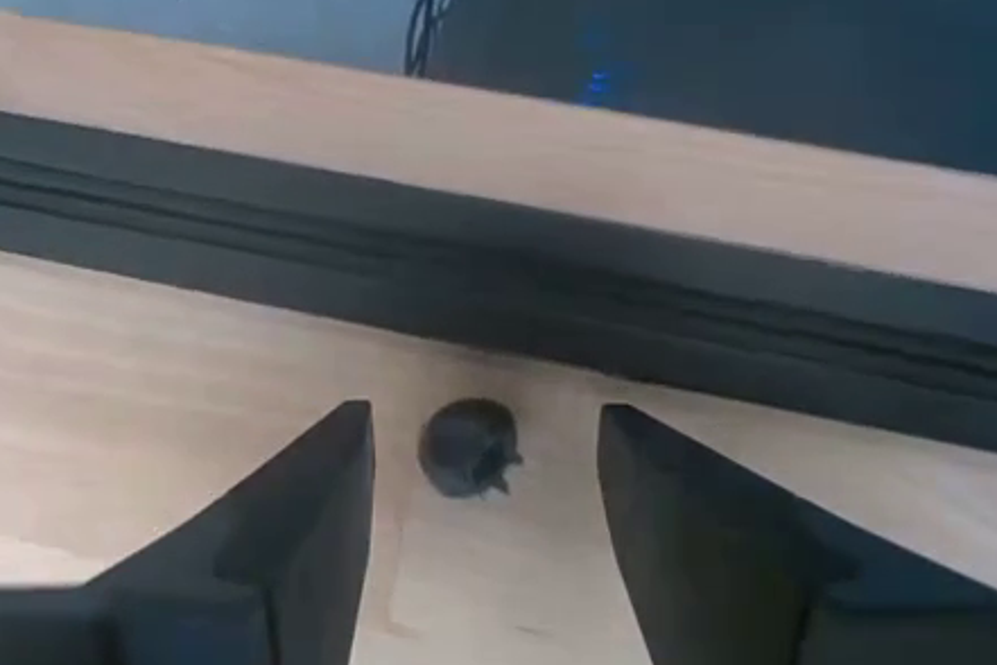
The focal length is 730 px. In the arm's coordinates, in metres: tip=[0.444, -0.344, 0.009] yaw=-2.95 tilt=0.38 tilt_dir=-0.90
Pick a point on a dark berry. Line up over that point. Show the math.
Dark berry: at (471, 453)
Going straight down, the gripper lands at: (497, 442)
Gap right in the picture ≈ -0.003 m
Gap up in the picture ≈ -0.001 m
Picture right, in the arm's axes = (cos(yaw), sin(yaw)) = (cos(-2.95), sin(-2.95)) = (-0.982, -0.190)
Picture up, in the arm's axes = (-sin(yaw), cos(yaw)) = (0.190, -0.982)
Move = gap right × picture right + gap up × picture up = -0.003 × (-0.982, -0.190) + (-0.001) × (0.190, -0.982) = (0.003, 0.002) m
Goal = tip + move = (0.444, -0.344) + (0.003, 0.002) = (0.447, -0.342) m
Length of the move = √(0.003² + 0.002²) = 0.004 m
Already lined up (within 0.02 m)? 0.004 < 0.02, so yes
